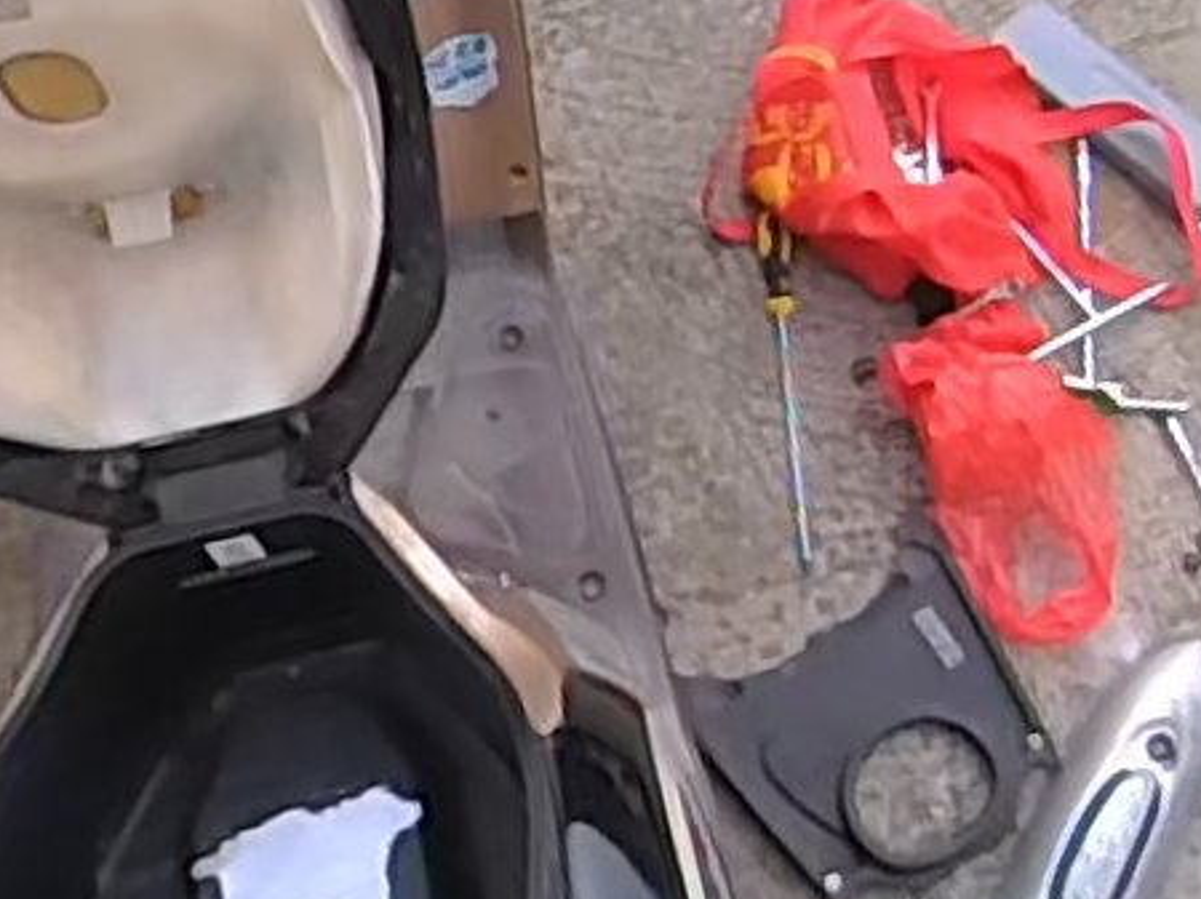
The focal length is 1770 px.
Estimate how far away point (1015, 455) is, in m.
1.452
